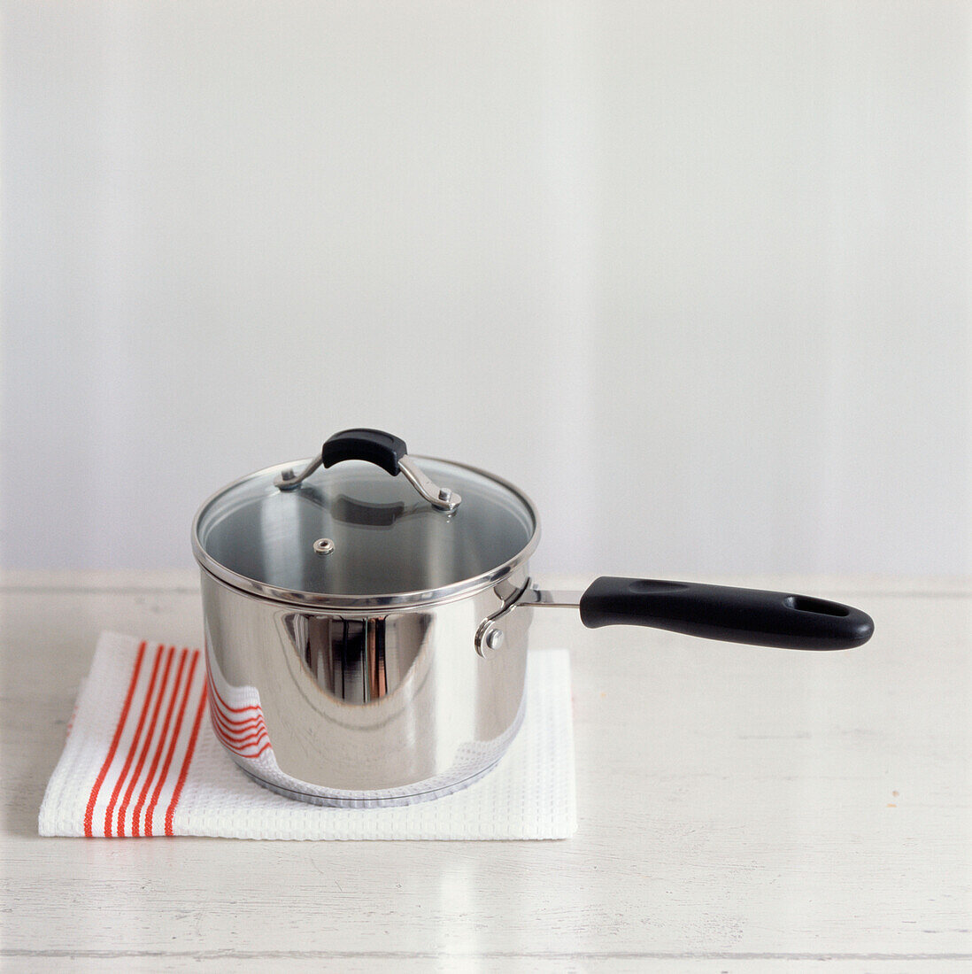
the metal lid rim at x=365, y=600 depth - 824 mm
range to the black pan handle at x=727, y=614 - 833 mm
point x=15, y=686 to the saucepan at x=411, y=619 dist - 311 mm
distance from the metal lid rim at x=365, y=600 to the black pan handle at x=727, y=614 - 181 mm
